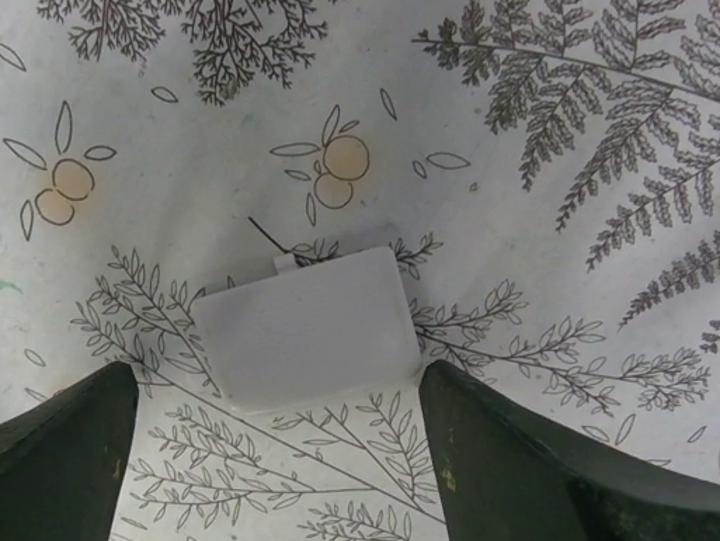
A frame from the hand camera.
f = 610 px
### How far apart, point to point, are point x=395, y=477 and point x=296, y=527 in cm?
3.2 cm

### What's the z-distance of point x=296, y=527 from the camera in cm?
16.8 cm

### checking depth order, point x=395, y=477 or point x=452, y=403 nearer the camera?
Point x=452, y=403

### Is point x=171, y=40 more than 7 cm from where the picture was taken? Answer yes or no.
Yes

### Let me know the depth of point x=162, y=35. Measure in cm.
12.2 cm

### What is the direct line distance between point x=171, y=40 and point x=452, y=464 in cm?
10.4 cm

